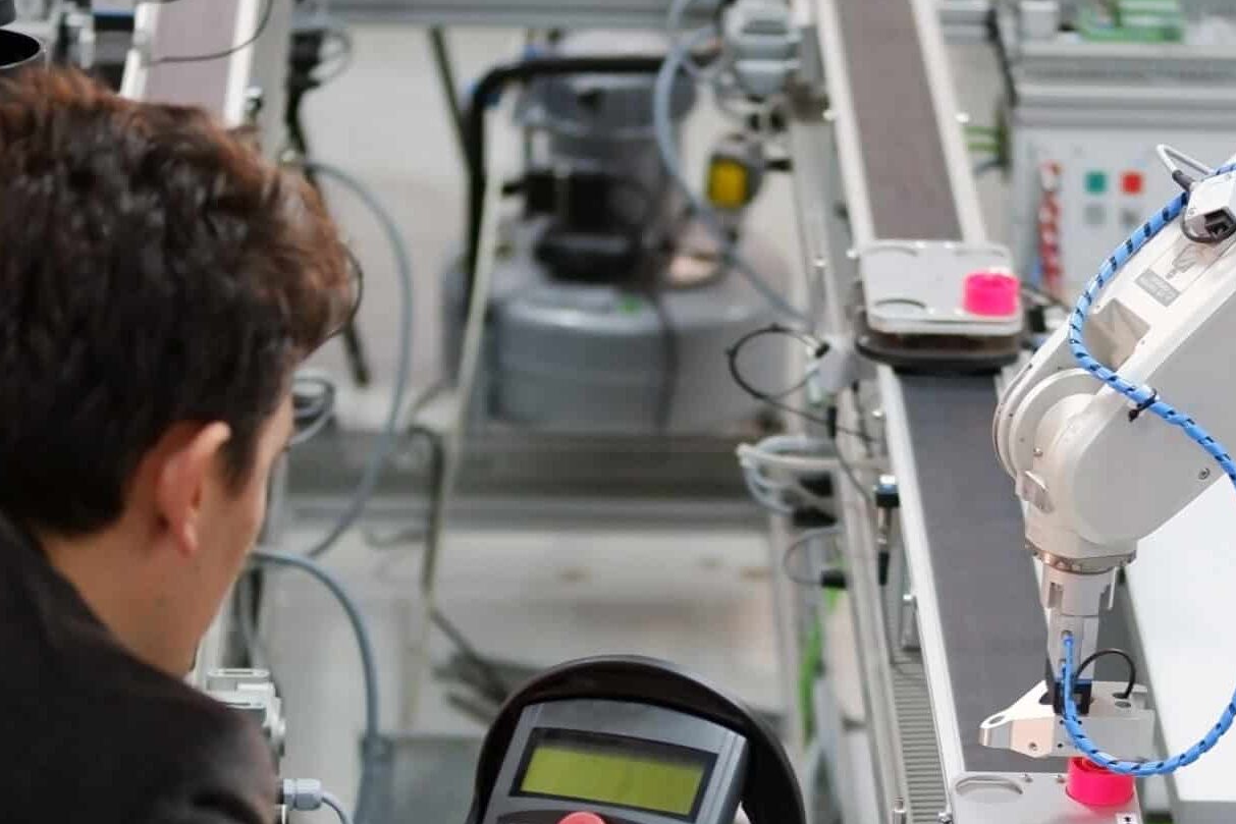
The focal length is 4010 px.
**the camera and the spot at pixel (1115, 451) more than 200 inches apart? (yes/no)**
No

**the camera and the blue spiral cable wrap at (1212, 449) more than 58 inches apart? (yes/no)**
Yes

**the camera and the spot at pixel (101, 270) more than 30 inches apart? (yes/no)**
Yes

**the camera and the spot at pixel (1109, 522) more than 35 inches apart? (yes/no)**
Yes

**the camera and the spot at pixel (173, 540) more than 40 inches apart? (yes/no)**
Yes

